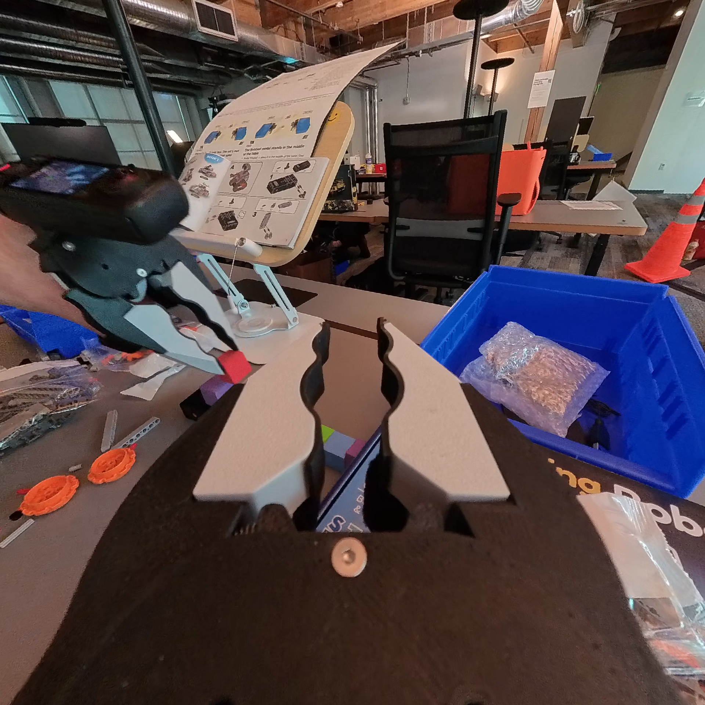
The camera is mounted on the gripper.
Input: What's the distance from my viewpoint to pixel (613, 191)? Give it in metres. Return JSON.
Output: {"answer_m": 2.735}
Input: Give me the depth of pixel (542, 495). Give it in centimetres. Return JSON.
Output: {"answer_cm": 6.3}
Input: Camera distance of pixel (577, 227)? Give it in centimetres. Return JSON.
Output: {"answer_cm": 124.8}
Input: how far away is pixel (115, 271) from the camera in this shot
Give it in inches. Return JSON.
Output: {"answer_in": 8.3}
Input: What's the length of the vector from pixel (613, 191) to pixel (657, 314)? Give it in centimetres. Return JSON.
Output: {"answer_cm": 344.8}
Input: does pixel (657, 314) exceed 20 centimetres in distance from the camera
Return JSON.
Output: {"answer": true}
